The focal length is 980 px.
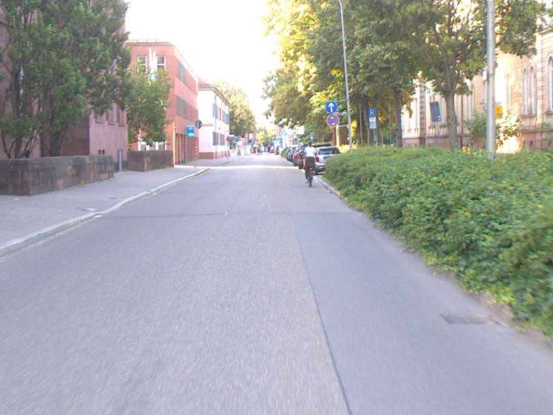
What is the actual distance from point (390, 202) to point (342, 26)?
39.3 meters

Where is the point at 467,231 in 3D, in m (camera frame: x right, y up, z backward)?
(2.24, -0.27, -11.54)

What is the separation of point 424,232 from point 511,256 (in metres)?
4.50

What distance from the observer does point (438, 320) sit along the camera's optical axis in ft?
30.0

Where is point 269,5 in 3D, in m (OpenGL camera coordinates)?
(-0.48, 13.46, -67.92)

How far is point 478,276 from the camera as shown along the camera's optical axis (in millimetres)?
10596

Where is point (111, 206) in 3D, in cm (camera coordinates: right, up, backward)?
(-453, 3, -2706)

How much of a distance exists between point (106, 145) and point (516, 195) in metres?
37.0

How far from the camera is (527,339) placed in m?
8.32

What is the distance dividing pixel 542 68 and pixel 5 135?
42.1 m

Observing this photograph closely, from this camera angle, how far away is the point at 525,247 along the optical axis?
9.12 metres

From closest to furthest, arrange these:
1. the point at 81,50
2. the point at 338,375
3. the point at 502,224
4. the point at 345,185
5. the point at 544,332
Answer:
1. the point at 338,375
2. the point at 544,332
3. the point at 502,224
4. the point at 345,185
5. the point at 81,50

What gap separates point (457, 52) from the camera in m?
28.0

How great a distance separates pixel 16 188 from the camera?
28221 mm

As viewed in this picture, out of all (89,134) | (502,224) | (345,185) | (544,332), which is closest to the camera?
(544,332)

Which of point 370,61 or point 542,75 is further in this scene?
point 542,75

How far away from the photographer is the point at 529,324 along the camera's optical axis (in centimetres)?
823

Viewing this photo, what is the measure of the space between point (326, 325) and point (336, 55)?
4728 centimetres

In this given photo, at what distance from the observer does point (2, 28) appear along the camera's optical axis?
35.9 meters

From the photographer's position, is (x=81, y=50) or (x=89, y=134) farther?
(x=89, y=134)

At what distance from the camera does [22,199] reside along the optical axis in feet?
89.6

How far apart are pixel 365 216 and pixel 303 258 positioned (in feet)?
25.8

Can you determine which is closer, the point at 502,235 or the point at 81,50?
the point at 502,235
